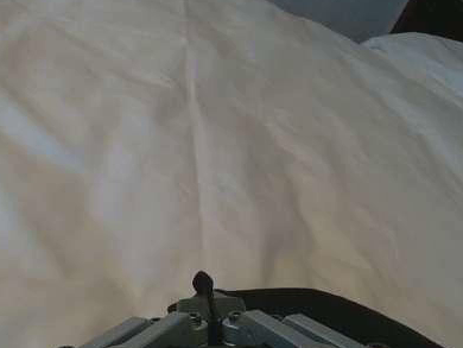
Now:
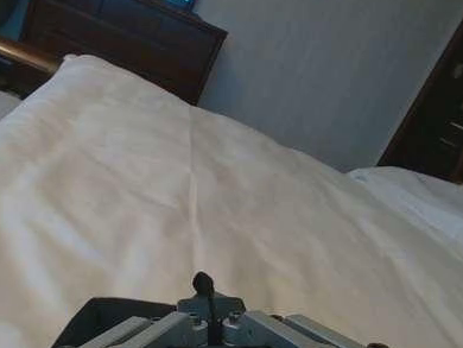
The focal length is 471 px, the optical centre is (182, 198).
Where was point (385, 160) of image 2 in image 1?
[402, 26]
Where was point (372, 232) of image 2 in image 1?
[399, 106]
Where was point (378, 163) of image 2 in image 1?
[393, 29]
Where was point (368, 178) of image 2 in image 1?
[387, 47]
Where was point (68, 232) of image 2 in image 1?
[27, 127]
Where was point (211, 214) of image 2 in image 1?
[214, 94]
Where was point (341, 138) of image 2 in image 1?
[351, 6]
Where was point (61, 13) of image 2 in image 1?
out of view
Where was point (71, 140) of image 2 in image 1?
[36, 12]
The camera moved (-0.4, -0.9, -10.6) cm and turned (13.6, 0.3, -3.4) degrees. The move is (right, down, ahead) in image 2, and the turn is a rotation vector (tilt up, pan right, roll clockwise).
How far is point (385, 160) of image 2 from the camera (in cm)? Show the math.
In image 1: (402, 26)
Lens distortion: small
Without the rotation = (402, 26) rotated by (-13.6, -0.3, 3.4) degrees = (394, 157)
Parallax in x = 394 - 385 = 9 px, too small to triangulate
Estimated depth ~ 353.7 cm
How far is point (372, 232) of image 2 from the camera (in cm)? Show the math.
In image 1: (399, 106)
Lens distortion: small
Without the rotation = (399, 106) rotated by (-13.6, -0.3, 3.4) degrees = (395, 232)
Parallax in x = 395 - 372 = 23 px
Pixels from centre = 395 - 182 = 213 px
Depth = (focal length * move right - pixels from centre * move ahead) / parallax = (471 * (-0.4) - 213 * (-10.6)) / 23 = (-188.4 - (-2257.8)) / 23 = 2069.4 / 23 = 90.0 cm
